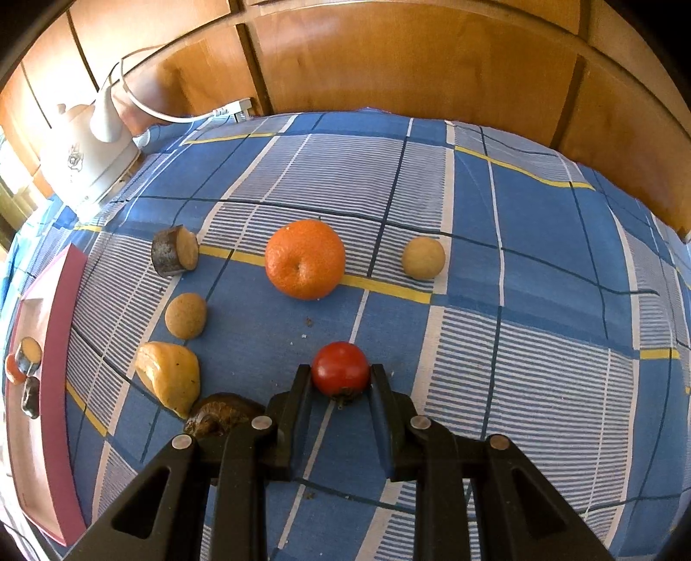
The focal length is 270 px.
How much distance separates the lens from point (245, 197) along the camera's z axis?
19.3 centimetres

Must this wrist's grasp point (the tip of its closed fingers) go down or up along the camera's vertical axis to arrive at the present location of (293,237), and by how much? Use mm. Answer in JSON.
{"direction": "up", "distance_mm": 67}

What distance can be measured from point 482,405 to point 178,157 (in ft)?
1.27

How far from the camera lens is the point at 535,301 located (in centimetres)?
12.9

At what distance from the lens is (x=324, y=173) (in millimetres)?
195

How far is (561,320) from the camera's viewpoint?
0.397ft

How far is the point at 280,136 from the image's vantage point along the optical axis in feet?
0.77

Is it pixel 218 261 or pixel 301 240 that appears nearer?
pixel 301 240

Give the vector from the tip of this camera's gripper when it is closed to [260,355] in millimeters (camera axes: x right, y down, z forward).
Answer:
(-43, -8, 6)

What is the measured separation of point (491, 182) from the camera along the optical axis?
176mm

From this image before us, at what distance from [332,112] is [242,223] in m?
0.18

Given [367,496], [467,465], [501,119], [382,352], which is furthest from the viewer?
[501,119]

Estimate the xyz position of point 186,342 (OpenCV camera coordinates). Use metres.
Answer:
(-0.094, 0.025, 0.142)

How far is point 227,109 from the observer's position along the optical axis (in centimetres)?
26.6

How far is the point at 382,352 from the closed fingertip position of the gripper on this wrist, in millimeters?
23

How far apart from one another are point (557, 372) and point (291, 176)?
23.5 cm

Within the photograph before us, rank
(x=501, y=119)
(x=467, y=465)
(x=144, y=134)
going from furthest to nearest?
(x=144, y=134)
(x=501, y=119)
(x=467, y=465)

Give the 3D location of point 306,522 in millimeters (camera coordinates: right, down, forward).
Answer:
(-16, 105, 93)

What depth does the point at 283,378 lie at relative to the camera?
5.06 inches

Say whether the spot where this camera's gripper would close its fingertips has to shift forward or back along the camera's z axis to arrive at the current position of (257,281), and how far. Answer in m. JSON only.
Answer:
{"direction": "forward", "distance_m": 0.027}

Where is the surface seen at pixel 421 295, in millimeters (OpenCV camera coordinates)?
(44, -3, 141)

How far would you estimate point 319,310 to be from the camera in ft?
0.47

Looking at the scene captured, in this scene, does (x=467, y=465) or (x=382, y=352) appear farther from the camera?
(x=382, y=352)

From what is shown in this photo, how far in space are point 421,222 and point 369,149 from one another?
96 millimetres

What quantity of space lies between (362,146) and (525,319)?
0.625 feet

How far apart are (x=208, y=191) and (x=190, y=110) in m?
0.26
